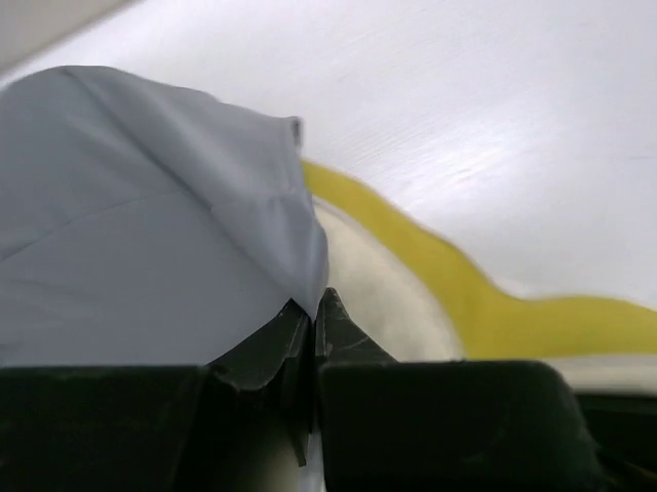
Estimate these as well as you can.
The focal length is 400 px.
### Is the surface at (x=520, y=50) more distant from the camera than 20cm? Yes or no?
Yes

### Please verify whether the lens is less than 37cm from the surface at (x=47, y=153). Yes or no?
Yes

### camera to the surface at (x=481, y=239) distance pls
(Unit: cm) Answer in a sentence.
From where the picture was taken, the surface at (x=481, y=239) is about 34.9cm away.

